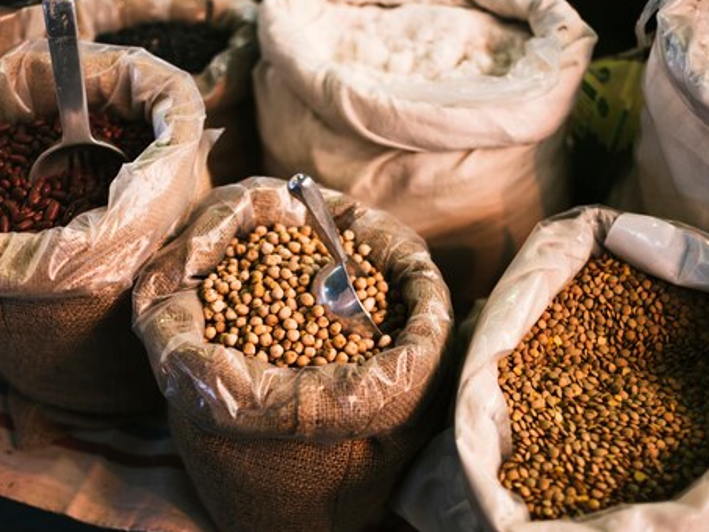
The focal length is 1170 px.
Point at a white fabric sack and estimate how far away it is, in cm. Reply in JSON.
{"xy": [426, 124], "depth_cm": 87.8}
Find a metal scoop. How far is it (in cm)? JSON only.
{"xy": [69, 96], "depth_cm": 86.4}
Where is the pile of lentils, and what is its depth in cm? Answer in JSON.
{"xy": [623, 390], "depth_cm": 81.2}
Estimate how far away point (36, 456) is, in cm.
95.3
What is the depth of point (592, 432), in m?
0.789
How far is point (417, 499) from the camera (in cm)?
84.2
